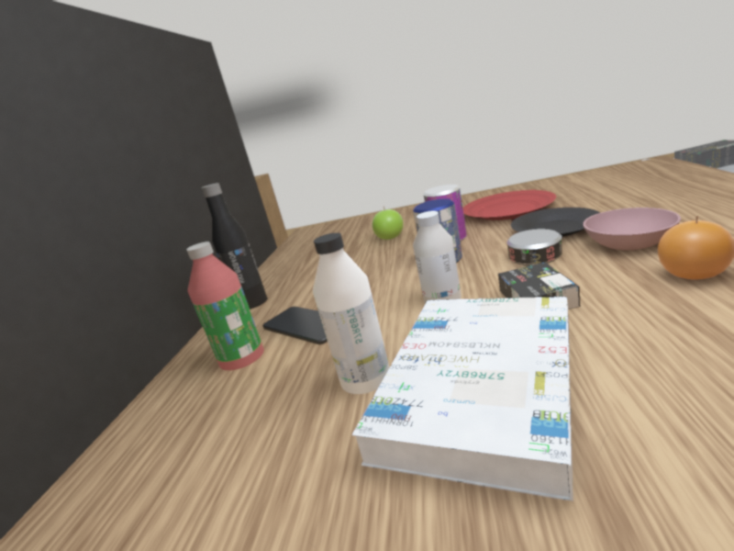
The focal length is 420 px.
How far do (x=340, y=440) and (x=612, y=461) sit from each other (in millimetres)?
233

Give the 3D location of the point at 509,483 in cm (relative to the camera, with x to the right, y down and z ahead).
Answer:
(10.9, 15.9, 32.1)

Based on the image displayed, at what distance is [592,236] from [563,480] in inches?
18.59

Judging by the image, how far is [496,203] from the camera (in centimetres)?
104.0

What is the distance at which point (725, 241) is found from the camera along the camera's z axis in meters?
0.493

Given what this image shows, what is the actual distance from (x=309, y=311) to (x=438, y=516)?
0.423 meters

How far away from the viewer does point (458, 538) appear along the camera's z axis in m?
0.296

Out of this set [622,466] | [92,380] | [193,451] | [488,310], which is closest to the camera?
[622,466]

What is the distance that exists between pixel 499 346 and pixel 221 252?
0.515 meters

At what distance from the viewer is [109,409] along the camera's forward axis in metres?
0.634

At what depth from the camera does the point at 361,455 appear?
0.374 metres

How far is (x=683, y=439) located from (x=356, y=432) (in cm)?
25.9

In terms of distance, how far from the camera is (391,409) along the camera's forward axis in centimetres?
38.3

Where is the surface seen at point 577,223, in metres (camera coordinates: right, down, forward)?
(0.399, -0.098, 0.796)

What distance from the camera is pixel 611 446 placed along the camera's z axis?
1.103ft

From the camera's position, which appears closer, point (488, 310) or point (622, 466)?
point (622, 466)

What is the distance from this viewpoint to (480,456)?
321 mm

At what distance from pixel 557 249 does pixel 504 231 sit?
0.646ft

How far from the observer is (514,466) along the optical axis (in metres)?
0.312

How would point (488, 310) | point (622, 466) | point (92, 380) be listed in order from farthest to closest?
1. point (92, 380)
2. point (488, 310)
3. point (622, 466)

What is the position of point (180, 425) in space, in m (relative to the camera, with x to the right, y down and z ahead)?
(-0.220, 0.177, 0.496)

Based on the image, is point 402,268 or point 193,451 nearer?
point 193,451

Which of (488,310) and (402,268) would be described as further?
(402,268)
